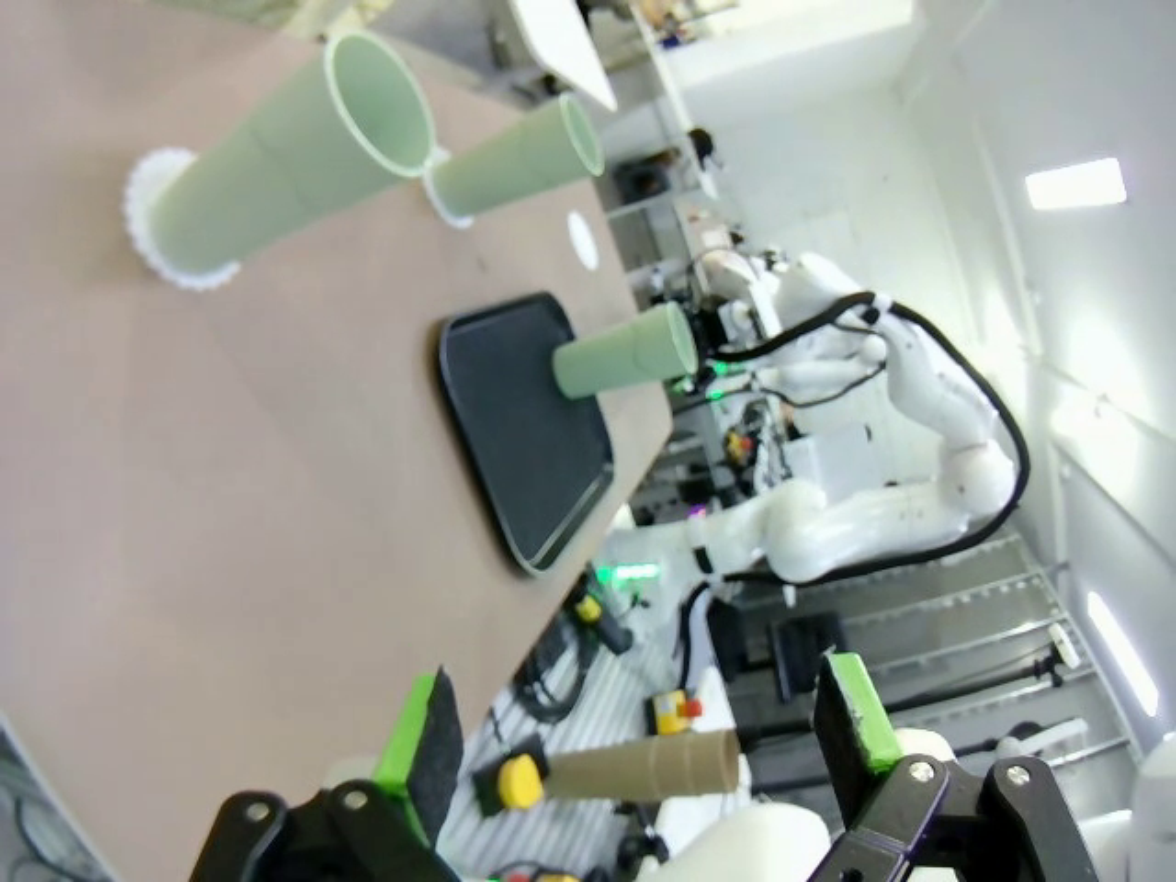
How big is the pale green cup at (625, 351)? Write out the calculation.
Actual size ≈ 17.2 cm
Endpoints: (553, 370), (692, 335)
Size in the image = sqrt((692 - 553)^2 + (370 - 335)^2) = 143 px
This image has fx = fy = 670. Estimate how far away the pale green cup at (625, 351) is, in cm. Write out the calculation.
Depth = focal length * actual size / size in the image = 670 * 17.2 / 143 = 80.6 cm
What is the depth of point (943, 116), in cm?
375.8
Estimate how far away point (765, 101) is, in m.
4.18
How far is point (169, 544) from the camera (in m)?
0.30
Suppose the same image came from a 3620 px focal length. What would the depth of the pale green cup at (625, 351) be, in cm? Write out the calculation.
Depth = focal length * actual size / size in the image = 3620 * 17.2 / 143 = 435.4 cm
